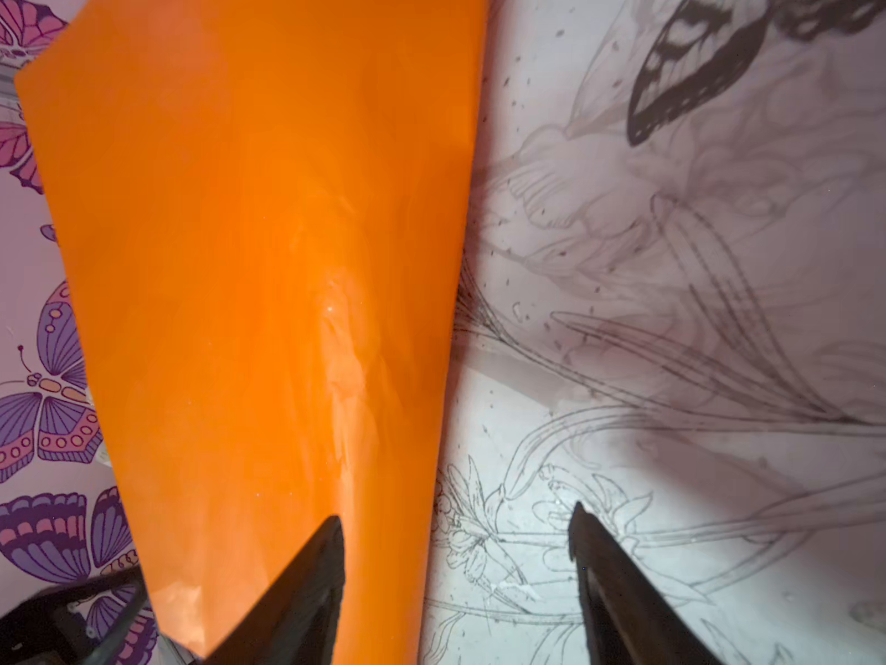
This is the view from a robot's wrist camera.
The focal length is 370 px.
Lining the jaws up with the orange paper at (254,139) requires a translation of 7.4 cm left and 8.2 cm up.
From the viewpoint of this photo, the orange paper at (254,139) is 14.0 cm away.
